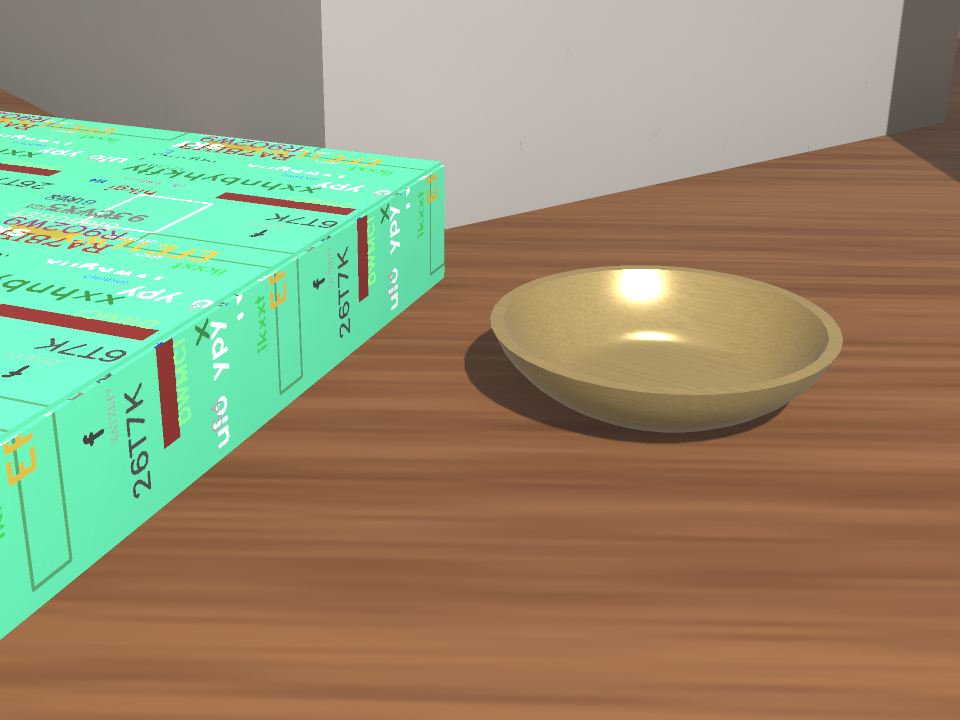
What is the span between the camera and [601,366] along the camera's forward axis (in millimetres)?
319

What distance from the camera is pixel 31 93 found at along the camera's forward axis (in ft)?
1.887

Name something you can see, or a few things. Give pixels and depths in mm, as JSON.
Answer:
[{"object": "bowl", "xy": [665, 344], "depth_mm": 331}]

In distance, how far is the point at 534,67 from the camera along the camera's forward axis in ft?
1.402

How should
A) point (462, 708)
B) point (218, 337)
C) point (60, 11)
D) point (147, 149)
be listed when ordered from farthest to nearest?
point (60, 11) → point (147, 149) → point (218, 337) → point (462, 708)

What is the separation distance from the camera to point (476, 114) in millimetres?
420

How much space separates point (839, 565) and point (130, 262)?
0.158 m

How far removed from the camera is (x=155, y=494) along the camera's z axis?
260 mm

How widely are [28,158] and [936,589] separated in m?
0.258

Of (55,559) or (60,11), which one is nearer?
(55,559)

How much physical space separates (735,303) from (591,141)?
137 millimetres

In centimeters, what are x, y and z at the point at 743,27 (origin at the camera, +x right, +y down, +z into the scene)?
(9.2, -11.7, 47.9)

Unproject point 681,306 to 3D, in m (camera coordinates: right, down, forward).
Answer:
(0.050, -0.013, 0.336)

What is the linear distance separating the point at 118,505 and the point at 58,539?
0.017 meters

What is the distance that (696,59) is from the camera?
470 mm

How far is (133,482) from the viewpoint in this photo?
0.252 metres

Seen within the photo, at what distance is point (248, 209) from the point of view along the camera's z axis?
1.080ft

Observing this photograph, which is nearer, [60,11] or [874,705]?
[874,705]
